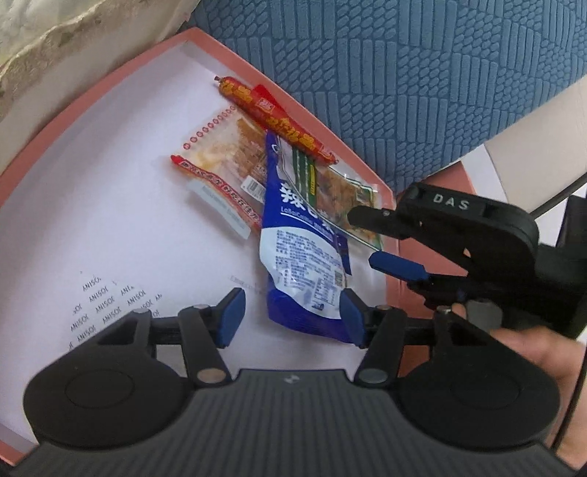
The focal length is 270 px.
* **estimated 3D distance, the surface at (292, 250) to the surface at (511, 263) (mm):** 146
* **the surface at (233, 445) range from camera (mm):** 40
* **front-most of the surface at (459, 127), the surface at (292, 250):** surface at (292, 250)
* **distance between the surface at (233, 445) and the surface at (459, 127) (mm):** 368
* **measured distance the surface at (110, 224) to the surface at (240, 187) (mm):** 100
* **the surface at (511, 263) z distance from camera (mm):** 118
